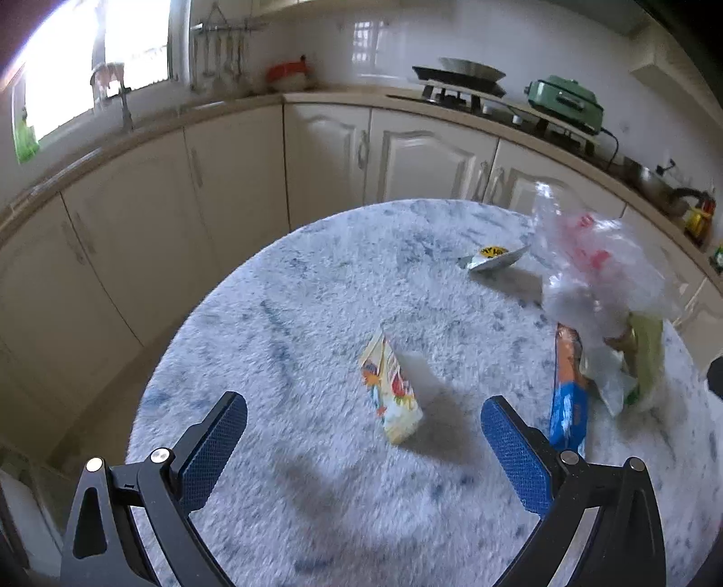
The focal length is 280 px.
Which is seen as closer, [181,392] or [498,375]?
[181,392]

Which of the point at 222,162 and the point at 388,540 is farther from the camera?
the point at 222,162

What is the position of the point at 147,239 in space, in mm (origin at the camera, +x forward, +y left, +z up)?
(745, 707, 236)

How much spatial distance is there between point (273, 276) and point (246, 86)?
5.406 ft

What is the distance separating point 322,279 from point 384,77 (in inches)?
59.30

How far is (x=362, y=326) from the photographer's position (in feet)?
0.678

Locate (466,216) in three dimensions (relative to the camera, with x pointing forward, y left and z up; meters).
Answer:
(0.335, -0.137, 0.118)

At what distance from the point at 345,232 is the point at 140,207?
0.810 metres

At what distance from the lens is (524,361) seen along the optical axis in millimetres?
194

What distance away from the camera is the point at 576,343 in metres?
0.174

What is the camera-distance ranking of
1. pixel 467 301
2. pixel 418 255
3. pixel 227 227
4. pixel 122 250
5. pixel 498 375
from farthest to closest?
1. pixel 227 227
2. pixel 122 250
3. pixel 418 255
4. pixel 467 301
5. pixel 498 375

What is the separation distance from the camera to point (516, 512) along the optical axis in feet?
0.390

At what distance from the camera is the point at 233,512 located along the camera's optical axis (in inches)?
4.51

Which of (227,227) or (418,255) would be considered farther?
(227,227)

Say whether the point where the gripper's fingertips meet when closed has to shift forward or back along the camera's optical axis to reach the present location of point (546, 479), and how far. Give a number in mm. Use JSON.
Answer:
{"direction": "back", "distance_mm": 72}

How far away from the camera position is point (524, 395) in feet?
0.571

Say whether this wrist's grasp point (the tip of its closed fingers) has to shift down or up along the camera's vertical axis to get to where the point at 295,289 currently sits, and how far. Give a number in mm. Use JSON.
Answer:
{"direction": "up", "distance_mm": 51}

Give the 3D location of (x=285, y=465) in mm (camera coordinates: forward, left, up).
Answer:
(138, 40, -85)

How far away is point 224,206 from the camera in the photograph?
97.2 cm

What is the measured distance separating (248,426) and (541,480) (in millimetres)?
150

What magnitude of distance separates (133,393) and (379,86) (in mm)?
1840

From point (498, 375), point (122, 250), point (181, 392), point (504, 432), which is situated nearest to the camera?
point (504, 432)

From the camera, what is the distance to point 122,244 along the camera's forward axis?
66.5 cm

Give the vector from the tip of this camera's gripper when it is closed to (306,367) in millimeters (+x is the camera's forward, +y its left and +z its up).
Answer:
(50, 33, -3)

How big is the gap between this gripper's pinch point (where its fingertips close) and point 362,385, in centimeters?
4.6

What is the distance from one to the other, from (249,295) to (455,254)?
19.9 cm

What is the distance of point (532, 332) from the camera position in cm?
21.5
